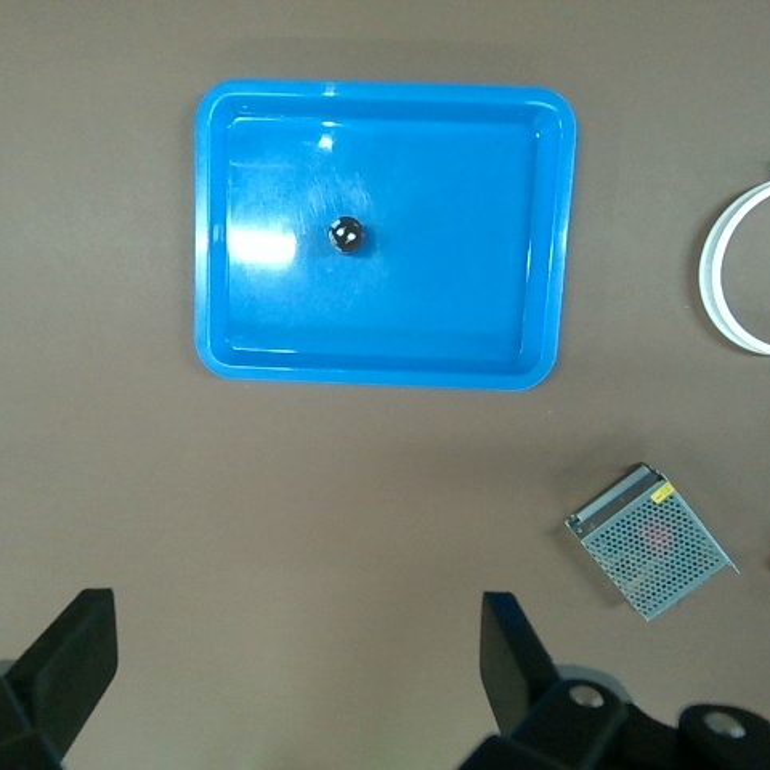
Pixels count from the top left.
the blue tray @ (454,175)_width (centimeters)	33
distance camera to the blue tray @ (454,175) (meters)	0.57
